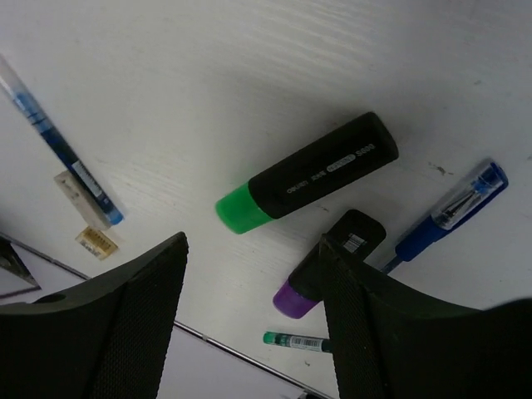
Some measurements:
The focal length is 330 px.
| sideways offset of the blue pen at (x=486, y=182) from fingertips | 9.6 centimeters right |
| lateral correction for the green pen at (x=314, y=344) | 4.7 centimeters right |
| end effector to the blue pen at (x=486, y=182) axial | 0.9 centimeters |
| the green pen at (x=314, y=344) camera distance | 26.9 centimeters |
